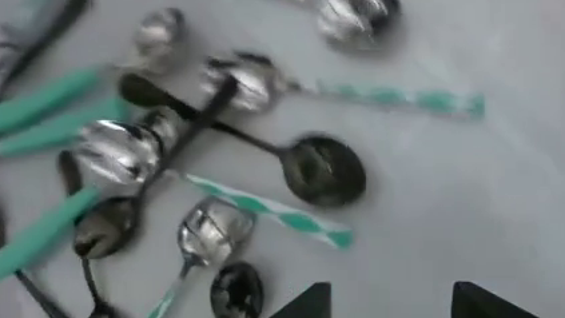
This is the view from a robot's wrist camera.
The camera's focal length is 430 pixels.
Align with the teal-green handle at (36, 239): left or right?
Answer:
left
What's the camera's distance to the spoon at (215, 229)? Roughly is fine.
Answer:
about 11in
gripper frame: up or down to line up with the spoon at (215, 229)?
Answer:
down
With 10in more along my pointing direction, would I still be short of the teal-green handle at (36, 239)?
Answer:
no
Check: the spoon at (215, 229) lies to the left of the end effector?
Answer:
yes
